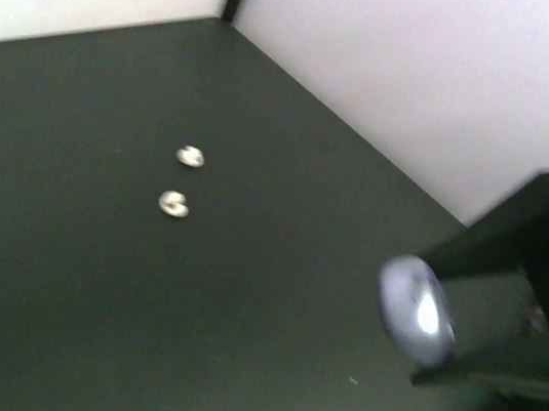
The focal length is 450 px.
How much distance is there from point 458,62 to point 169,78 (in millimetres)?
440

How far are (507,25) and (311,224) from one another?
399 millimetres

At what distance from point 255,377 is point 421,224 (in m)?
0.37

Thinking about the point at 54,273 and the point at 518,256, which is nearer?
the point at 518,256

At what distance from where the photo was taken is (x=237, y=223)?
527 mm

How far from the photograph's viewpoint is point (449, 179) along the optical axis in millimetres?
757

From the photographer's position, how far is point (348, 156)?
0.71 m

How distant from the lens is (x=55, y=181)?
1.519 feet

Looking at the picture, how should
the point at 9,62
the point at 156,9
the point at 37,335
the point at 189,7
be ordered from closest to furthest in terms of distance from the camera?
the point at 37,335
the point at 9,62
the point at 156,9
the point at 189,7

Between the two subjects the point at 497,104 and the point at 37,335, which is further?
the point at 497,104

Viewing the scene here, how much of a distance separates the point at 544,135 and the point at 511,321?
272 millimetres

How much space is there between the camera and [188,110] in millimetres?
629

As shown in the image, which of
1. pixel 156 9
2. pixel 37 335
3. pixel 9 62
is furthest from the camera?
pixel 156 9

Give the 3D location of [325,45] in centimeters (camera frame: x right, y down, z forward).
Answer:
(9.3, -29.1, 80.3)

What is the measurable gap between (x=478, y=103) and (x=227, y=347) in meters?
0.53

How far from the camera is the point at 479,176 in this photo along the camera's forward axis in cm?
72.6

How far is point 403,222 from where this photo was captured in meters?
0.65

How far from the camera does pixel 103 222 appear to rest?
0.45 metres

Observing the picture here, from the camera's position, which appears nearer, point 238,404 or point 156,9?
point 238,404

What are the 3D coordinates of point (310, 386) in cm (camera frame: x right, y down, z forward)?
(3.4, 17.3, 43.0)

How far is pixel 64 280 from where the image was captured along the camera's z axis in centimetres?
40.0

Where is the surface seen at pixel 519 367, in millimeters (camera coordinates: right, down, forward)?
(98, 65, 179)

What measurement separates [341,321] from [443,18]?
1.579ft
